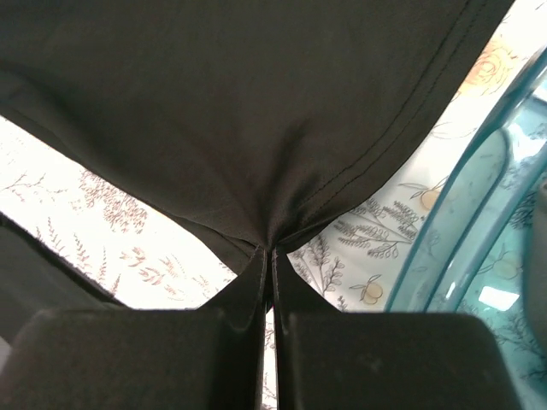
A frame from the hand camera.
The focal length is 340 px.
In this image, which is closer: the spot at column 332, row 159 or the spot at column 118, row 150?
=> The spot at column 332, row 159.
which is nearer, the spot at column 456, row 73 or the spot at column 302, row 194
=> The spot at column 456, row 73.
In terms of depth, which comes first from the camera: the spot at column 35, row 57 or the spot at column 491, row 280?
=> The spot at column 491, row 280.
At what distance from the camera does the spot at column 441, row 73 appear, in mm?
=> 164 mm.
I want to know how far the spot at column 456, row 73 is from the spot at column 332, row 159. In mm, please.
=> 73 mm.
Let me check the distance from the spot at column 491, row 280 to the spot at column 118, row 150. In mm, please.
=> 252 mm.
